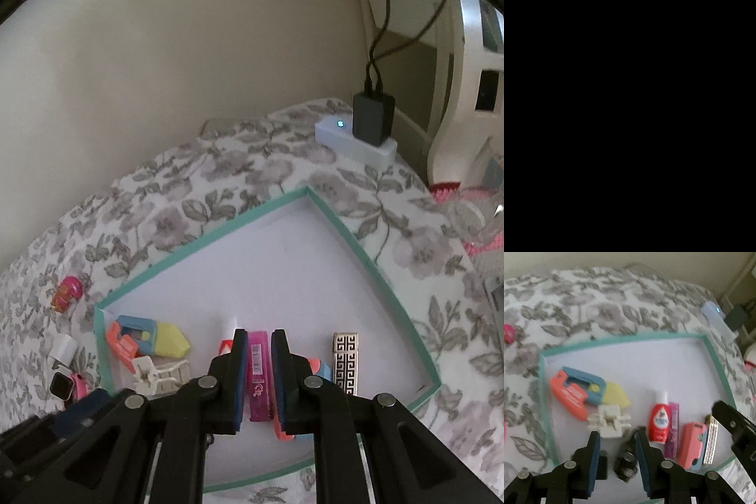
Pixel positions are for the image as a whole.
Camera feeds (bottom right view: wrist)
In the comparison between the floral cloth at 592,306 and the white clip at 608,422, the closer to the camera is the white clip.
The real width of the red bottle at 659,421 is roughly 2.7 centimeters.
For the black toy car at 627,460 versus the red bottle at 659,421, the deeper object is the red bottle.
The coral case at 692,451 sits 18.9 centimeters from the camera.
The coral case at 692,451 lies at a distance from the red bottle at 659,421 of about 6.7 centimeters.
